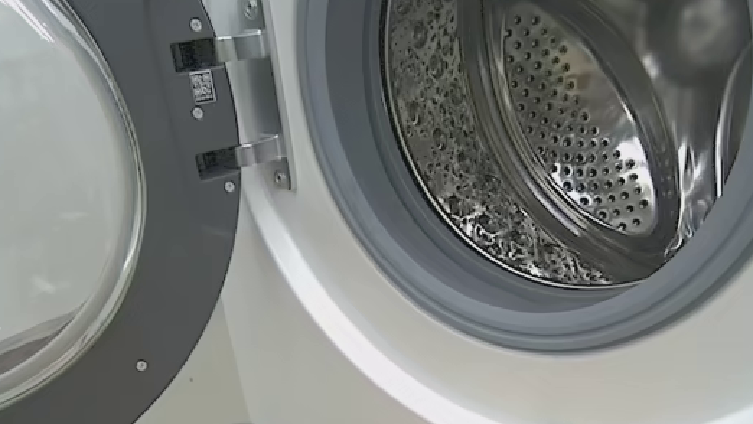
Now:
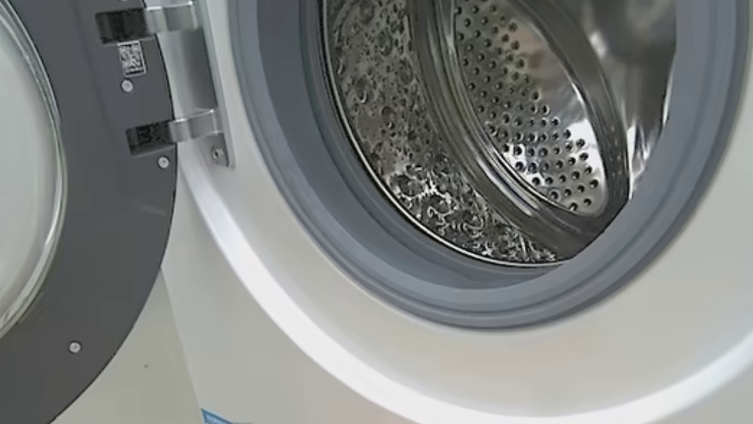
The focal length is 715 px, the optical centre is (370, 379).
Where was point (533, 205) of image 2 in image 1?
[580, 225]
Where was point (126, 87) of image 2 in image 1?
[196, 114]
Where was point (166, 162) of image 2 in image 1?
[231, 186]
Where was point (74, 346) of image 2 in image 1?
[140, 364]
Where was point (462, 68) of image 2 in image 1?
[511, 89]
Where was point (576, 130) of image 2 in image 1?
[625, 150]
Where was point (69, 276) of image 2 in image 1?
[138, 296]
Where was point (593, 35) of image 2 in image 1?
[646, 57]
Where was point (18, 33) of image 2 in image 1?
[97, 64]
